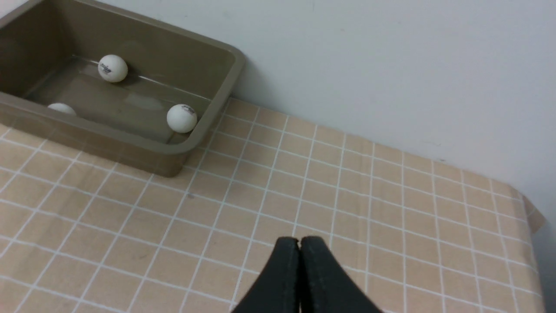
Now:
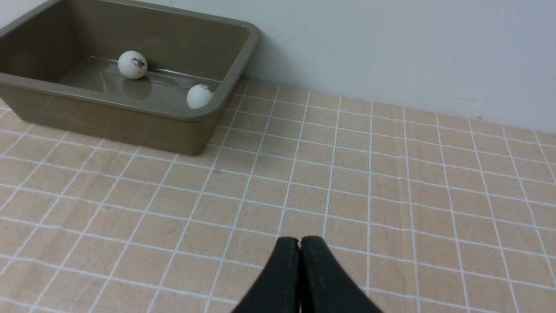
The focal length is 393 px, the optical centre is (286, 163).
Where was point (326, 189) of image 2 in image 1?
[293, 223]
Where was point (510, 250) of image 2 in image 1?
[451, 298]
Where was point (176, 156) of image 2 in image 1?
[152, 176]
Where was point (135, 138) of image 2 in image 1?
[113, 155]
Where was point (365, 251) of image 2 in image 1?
hidden
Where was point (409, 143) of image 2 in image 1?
[375, 181]
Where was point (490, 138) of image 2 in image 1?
[449, 182]
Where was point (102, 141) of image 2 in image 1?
[80, 153]
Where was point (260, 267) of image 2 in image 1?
[223, 299]
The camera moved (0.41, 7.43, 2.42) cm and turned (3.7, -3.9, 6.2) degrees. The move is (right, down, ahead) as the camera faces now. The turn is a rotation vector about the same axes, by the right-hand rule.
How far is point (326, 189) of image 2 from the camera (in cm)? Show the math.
Match in image 1: (293, 223)
Lens distortion: small
Corrected for the turn = (293, 223) rotated by (-3.7, 3.9, -6.2) degrees = (328, 247)
Disparity in y = 247 - 189 = 58 px
Pixels from centre = 247 - 163 = 84 px
Depth = (focal length × move down - pixels from centre × move ahead) / disparity = (393 × 7.43 - 84 × 2.42) / 58 = (2919.99 - 203.28) / 58 = 2716.71 / 58 = 46.8 cm
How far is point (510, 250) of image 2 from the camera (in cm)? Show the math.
Match in image 1: (451, 298)
Lens distortion: small
Corrected for the turn = (451, 298) rotated by (-3.7, 3.9, -6.2) degrees = (504, 311)
Disparity in y = 311 - 250 = 61 px
Pixels from centre = 311 - 163 = 148 px
Depth = (focal length × move down - pixels from centre × move ahead) / disparity = (393 × 7.43 - 148 × 2.42) / 61 = (2919.99 - 358.16) / 61 = 2561.83 / 61 = 42.0 cm
